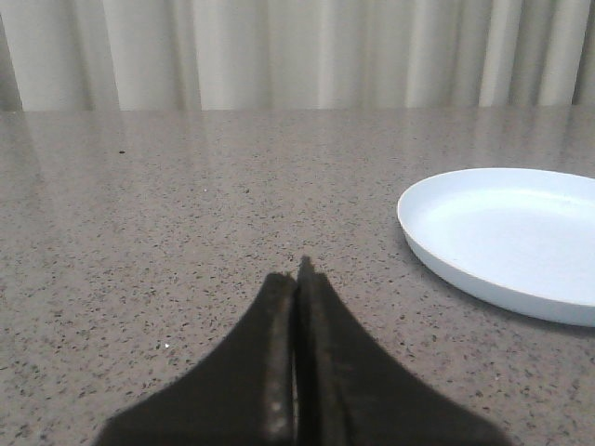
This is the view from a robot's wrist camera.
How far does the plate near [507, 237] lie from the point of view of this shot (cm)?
Roughly 31.1 centimeters from the viewpoint.
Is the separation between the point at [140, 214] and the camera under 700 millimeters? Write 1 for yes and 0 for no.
1
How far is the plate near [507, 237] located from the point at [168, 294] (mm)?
Approximately 223 millimeters.
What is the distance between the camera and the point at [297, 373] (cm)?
The depth is 10.1 centimeters.
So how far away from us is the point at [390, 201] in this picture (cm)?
37.4 centimeters.
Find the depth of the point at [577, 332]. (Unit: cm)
It's roughly 22.5 centimeters from the lens.
